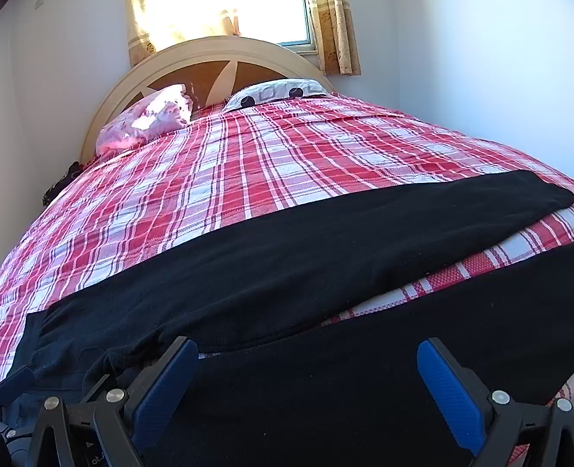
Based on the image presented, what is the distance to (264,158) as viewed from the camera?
54.3 cm

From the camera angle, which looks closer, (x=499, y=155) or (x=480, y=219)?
(x=480, y=219)

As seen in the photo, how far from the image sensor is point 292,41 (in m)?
1.525

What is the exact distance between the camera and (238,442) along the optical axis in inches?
4.62

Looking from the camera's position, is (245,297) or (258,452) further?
(245,297)

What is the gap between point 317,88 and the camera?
1289mm

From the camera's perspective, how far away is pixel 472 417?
0.051 metres

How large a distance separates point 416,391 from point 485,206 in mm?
223

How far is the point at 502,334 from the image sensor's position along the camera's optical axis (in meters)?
0.131

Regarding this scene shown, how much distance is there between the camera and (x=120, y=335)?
200mm

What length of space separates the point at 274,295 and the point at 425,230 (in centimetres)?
14.6

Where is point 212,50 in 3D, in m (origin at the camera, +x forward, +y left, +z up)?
(1.347, 0.489, 1.165)

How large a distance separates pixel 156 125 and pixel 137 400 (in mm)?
1313

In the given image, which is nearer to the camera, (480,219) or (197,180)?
(480,219)

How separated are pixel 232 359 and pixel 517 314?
21.3 centimetres

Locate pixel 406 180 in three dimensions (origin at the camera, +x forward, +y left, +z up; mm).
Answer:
(350, -169, 79)

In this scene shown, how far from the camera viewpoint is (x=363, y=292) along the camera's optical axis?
0.175 meters

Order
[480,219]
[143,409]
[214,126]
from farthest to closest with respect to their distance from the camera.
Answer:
[214,126] → [480,219] → [143,409]

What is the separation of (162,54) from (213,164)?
1365mm

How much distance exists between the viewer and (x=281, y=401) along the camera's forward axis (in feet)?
0.437

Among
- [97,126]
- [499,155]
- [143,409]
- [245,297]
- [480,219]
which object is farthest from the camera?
[97,126]

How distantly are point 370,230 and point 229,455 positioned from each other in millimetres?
209

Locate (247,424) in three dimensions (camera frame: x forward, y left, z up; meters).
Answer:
(0.125, 0.025, -0.110)
